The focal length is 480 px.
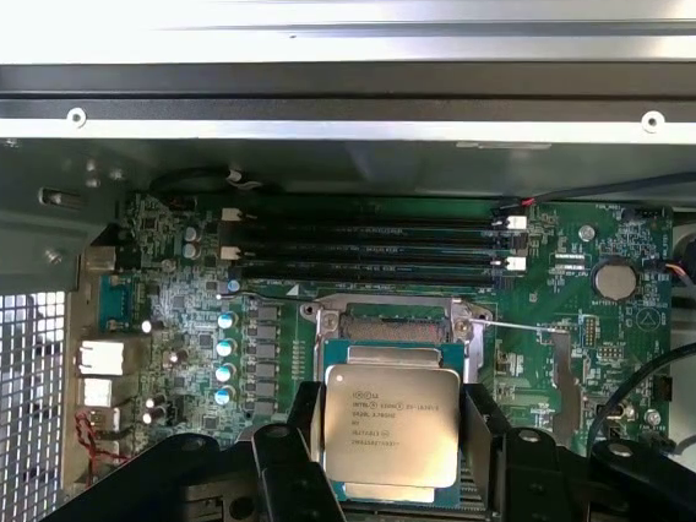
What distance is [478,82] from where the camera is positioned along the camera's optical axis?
10.9cm

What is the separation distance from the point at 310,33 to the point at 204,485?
101 millimetres

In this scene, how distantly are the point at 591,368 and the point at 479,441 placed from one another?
0.16 metres

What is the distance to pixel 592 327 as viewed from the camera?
0.25 m

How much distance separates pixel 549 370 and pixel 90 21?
24.7cm

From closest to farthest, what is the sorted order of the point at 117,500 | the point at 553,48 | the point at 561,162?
the point at 117,500, the point at 553,48, the point at 561,162

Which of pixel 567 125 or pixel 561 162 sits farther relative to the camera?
pixel 561 162

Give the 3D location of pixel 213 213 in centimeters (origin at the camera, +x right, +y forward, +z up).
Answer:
(-7.6, 27.4, 2.7)

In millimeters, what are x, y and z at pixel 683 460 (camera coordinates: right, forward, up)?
(183, 257, -109)

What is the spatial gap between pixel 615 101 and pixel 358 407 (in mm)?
103

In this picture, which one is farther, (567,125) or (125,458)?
(125,458)

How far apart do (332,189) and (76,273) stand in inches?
5.40

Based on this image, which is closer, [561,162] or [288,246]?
[561,162]

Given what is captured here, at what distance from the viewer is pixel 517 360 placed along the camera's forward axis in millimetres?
254

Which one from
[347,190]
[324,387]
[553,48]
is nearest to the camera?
[553,48]

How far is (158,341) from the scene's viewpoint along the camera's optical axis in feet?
0.90

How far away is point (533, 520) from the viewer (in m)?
0.07

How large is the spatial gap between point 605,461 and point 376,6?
110mm

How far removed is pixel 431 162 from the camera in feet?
0.61

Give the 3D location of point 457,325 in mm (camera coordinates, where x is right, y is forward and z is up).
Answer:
(57, 250, -33)

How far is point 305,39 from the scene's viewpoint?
0.372 feet

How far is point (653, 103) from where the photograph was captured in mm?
107

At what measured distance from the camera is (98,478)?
0.26 meters
